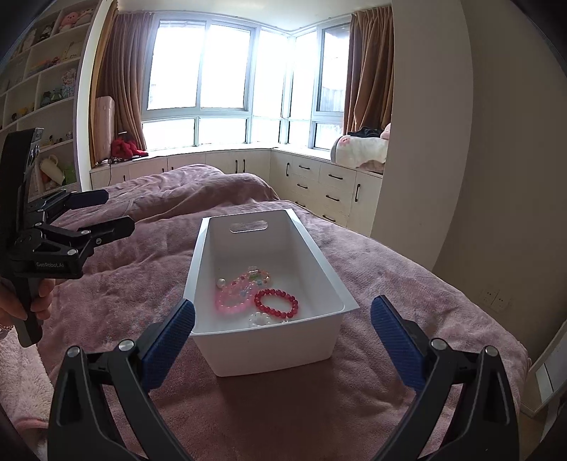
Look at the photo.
Input: Could you estimate how far the pink bedspread at pixel (117, 283) is from the camera (meters)? Reply in plain English.
Output: Roughly 0.336 m.
Input: Which one is more distant from the lens: the pearl at pixel (221, 282) or the white bin at pixel (198, 255)? Reply in plain English.
Output: Probably the pearl.
Input: Tell me: the spot at pixel (296, 248) or the spot at pixel (270, 221), which is nearer the camera? Reply in plain English.
Output: The nearer one is the spot at pixel (296, 248).
Input: the depth at the spot at pixel (385, 394) (meters)? Reply in plain English.
Output: 0.195 m or so.
Input: I want to know how far the spot at pixel (101, 208) is from the camera. [meters] Reply in plain English.
Output: The spot at pixel (101, 208) sits about 0.677 m away.
